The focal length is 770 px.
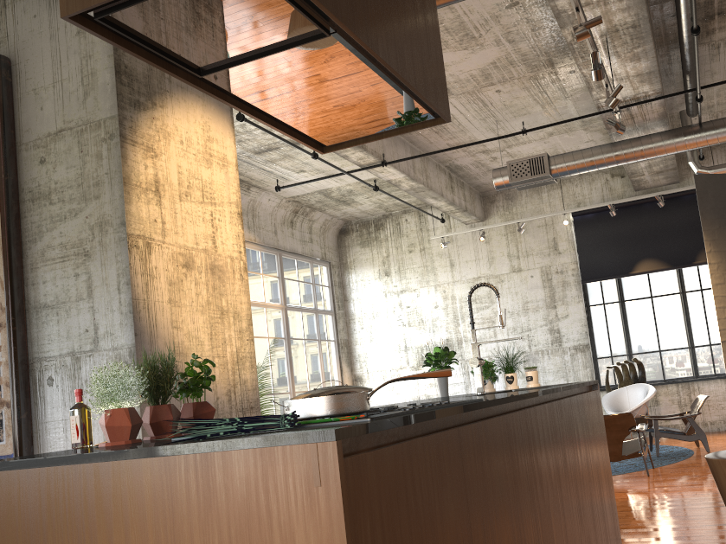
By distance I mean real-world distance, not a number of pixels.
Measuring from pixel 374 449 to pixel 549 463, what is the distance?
6.42ft

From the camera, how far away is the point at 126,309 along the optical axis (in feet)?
17.6

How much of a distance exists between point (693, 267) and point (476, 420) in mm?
12797

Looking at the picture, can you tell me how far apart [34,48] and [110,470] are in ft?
16.2

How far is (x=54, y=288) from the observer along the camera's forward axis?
223 inches

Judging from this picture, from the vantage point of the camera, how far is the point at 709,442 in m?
12.0

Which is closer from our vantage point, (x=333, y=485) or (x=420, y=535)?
(x=333, y=485)

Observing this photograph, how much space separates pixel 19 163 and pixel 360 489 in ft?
16.7

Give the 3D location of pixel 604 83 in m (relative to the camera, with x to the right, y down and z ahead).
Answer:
(2.14, -1.67, 6.81)

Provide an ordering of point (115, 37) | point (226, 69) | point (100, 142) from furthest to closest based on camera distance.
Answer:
point (100, 142)
point (226, 69)
point (115, 37)

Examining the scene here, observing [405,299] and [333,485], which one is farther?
[405,299]

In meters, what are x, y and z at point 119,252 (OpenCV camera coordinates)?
(-1.70, -0.14, 5.44)

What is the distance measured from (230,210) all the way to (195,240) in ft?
2.06

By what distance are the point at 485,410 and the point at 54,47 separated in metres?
4.60

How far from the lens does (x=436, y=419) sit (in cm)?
247

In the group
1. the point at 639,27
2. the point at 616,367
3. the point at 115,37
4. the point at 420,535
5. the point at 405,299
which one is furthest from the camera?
the point at 405,299

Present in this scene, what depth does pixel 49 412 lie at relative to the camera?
5.56 metres

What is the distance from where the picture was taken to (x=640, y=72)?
8845mm

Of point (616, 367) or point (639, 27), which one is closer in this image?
point (639, 27)

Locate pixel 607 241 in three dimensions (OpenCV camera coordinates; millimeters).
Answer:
(4766, -588, 14852)

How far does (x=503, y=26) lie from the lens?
342 inches

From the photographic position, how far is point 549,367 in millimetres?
15080

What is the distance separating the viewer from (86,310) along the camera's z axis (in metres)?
5.51
